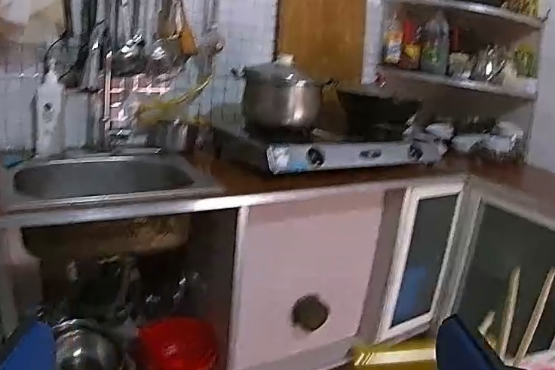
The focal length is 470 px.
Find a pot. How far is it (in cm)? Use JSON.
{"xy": [282, 96], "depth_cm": 128.9}
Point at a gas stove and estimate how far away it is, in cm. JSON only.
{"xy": [240, 144], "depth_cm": 132.2}
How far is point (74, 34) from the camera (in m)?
1.278
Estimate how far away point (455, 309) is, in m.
1.616
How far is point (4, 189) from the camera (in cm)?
97.9
